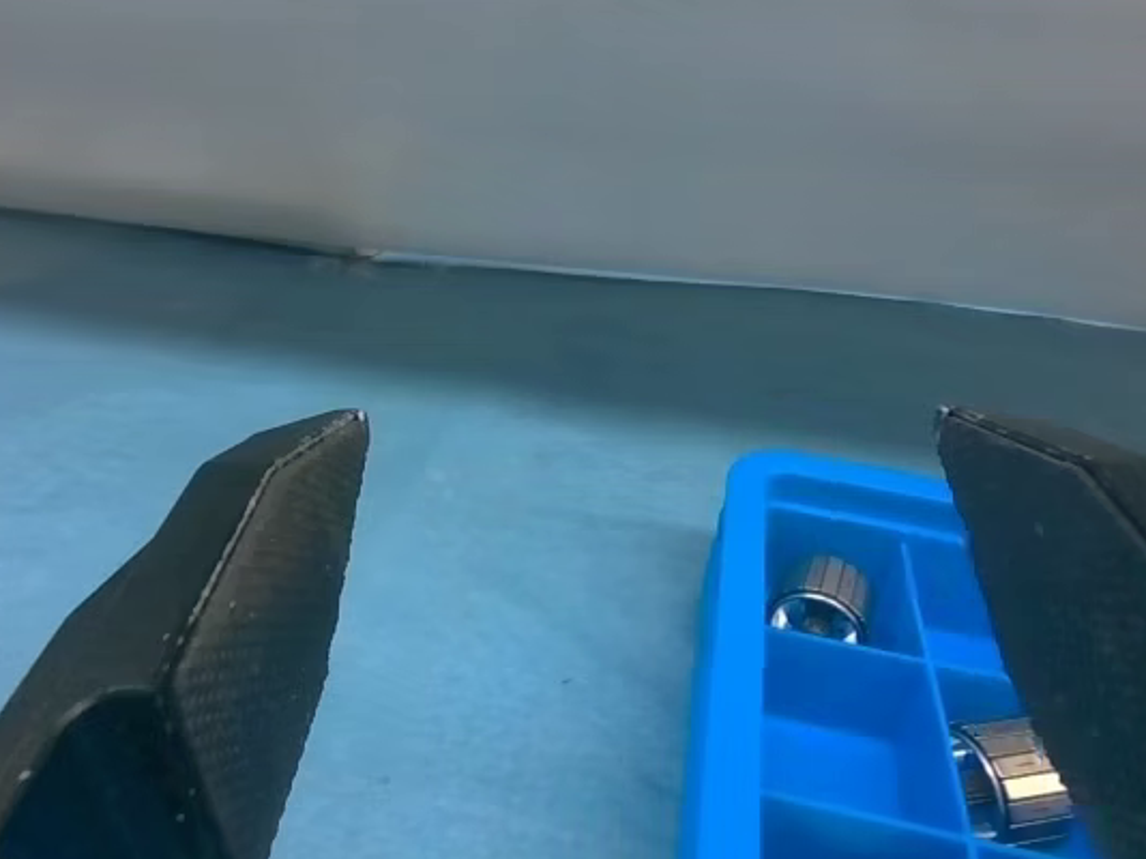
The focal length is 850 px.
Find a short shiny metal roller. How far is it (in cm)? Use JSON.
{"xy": [823, 600], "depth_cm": 29.7}
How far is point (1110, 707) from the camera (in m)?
0.071
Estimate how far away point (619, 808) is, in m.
0.242
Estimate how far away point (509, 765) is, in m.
0.251
